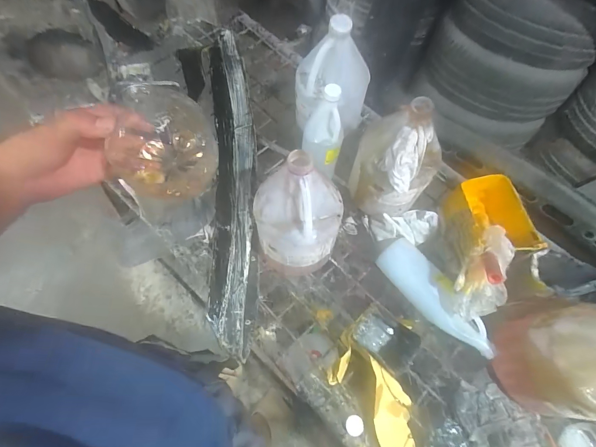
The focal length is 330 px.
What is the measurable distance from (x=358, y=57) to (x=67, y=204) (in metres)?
1.482

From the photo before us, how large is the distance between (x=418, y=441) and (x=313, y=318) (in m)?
0.267

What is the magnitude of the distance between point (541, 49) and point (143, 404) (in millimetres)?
1607

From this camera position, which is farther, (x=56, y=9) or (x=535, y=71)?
(x=535, y=71)

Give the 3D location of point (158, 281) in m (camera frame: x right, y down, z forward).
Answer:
(-0.583, 0.243, 1.396)

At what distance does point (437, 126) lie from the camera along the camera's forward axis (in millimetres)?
1374

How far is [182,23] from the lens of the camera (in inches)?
36.47

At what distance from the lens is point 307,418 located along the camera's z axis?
1.165 metres

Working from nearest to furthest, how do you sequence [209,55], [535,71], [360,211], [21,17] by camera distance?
1. [21,17]
2. [360,211]
3. [209,55]
4. [535,71]

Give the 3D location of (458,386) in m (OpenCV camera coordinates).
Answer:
(0.289, 0.294, 0.592)

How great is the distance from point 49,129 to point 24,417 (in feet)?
0.774

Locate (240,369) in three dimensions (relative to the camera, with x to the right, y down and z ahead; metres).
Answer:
(-0.216, 0.554, 1.265)

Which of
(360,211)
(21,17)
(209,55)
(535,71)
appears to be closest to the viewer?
(21,17)

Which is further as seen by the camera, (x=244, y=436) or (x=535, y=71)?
(x=535, y=71)

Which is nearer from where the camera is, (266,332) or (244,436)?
(244,436)

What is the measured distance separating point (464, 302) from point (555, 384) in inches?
6.12

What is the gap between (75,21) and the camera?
0.537 metres

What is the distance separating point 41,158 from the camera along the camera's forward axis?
321 millimetres

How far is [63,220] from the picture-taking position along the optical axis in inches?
59.77

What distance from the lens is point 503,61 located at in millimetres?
1332

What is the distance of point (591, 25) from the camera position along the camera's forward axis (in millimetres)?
1070

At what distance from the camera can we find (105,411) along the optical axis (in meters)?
0.292

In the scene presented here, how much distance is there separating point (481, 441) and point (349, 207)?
19.24 inches
